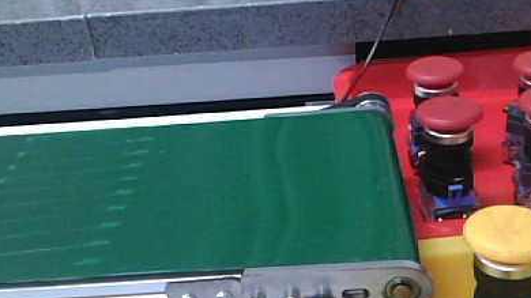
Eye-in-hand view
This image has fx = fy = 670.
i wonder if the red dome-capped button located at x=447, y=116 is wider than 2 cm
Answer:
Yes
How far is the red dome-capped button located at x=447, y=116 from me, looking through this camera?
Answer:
Approximately 15.1 in
